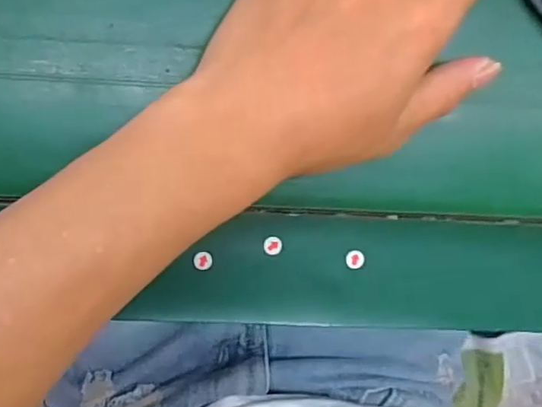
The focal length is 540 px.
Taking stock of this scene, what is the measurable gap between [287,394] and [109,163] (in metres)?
0.27

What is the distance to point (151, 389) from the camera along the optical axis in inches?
15.94

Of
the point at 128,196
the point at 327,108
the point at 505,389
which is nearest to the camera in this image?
the point at 128,196

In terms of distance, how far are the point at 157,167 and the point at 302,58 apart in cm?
6.5

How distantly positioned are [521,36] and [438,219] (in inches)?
3.53

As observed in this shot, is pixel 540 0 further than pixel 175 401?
No

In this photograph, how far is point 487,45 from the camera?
277mm

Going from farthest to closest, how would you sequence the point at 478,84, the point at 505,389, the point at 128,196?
1. the point at 505,389
2. the point at 478,84
3. the point at 128,196

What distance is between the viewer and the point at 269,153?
20.4cm

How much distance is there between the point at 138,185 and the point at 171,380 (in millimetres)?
267

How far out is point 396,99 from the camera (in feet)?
0.72

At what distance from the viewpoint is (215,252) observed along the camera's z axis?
0.24m

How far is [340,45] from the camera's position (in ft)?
0.68

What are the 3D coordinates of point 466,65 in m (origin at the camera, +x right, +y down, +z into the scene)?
(0.077, -0.058, 0.252)

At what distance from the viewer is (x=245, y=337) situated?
1.398 ft

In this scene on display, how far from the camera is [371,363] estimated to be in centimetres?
43.6

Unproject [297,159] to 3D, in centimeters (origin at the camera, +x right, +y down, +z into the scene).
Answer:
(0.8, -1.7, 21.1)

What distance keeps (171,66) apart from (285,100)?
63mm

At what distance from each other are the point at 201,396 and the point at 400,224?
20.8 centimetres

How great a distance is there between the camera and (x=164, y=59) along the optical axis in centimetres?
23.1

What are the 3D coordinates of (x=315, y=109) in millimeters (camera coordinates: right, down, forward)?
(13, -34, 204)

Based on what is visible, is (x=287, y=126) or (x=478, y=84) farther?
(x=478, y=84)

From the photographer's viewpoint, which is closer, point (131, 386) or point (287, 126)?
point (287, 126)
